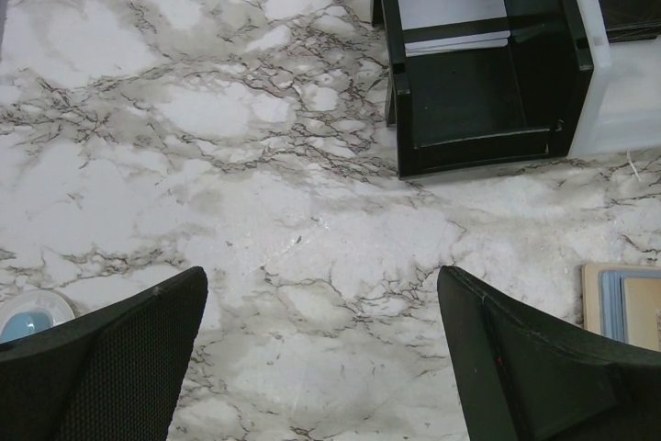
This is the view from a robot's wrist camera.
gripper has to go right for the gold credit card at (x=660, y=299)? Return a boolean.
true
What is the depth value of the gold credit card at (x=660, y=299)?
27.5 cm
